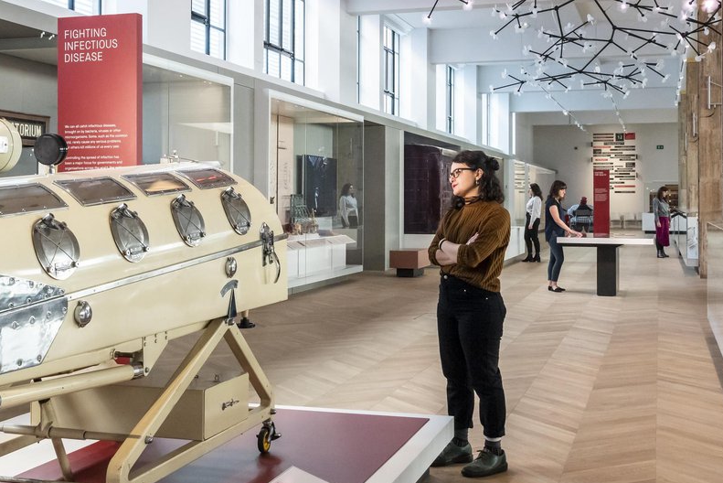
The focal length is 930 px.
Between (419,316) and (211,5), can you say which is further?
(211,5)

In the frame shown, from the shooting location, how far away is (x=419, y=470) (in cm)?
427

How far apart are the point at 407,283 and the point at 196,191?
453 inches

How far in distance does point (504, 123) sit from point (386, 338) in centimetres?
2546

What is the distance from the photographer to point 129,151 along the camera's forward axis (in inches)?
262

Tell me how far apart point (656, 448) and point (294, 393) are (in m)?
2.40

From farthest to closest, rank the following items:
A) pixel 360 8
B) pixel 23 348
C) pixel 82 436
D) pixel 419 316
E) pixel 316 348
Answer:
pixel 360 8, pixel 419 316, pixel 316 348, pixel 82 436, pixel 23 348

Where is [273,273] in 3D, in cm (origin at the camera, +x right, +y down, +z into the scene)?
(-40, 14, 419)

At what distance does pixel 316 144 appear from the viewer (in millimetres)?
13677

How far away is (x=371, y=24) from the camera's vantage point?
2002cm

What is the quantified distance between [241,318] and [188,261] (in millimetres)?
6651

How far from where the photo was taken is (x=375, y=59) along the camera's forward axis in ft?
66.5

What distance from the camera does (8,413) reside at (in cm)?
536

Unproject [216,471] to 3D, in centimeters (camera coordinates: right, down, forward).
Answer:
(-62, 96, 396)

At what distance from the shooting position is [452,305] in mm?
4608

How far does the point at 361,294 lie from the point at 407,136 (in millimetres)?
5527

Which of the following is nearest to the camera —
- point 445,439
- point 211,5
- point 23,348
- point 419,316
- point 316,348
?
point 23,348

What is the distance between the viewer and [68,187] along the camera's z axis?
10.3ft

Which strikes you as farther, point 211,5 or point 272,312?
point 211,5

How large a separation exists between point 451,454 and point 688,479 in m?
1.15

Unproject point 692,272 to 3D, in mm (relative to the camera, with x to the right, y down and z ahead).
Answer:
(6058, 532, 17555)

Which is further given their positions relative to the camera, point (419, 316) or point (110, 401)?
point (419, 316)

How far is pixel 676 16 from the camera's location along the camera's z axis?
50.3 ft
